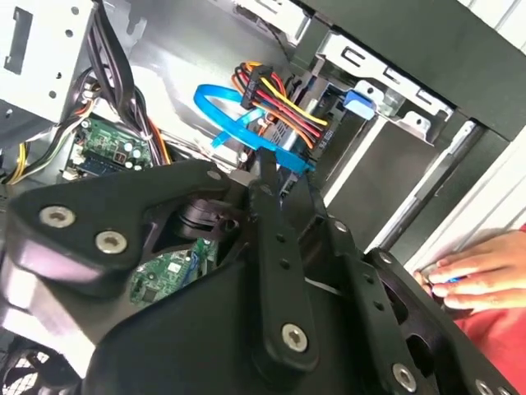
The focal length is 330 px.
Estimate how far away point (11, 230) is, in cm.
6.2
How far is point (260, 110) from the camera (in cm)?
25.9
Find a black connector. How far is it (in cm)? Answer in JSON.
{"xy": [260, 72], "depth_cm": 17.5}
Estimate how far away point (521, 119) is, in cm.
17.3
